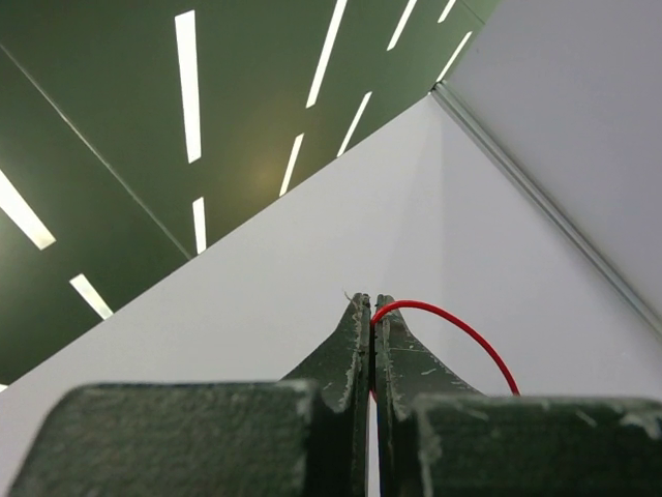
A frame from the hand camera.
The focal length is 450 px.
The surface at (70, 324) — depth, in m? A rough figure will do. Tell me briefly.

2.7 metres.

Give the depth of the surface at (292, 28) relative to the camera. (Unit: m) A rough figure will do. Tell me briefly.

The surface at (292, 28) sits about 2.5 metres away.

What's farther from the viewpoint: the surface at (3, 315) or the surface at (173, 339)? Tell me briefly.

It would be the surface at (3, 315).

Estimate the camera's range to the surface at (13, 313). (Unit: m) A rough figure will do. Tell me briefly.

2.4 metres, roughly.

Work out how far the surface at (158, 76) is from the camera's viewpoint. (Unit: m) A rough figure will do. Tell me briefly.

Roughly 2.1 metres.

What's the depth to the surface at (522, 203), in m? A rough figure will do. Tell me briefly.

Roughly 1.0 metres from the viewpoint.

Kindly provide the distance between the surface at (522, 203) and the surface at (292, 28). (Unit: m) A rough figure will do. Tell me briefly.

2.0 metres or so.

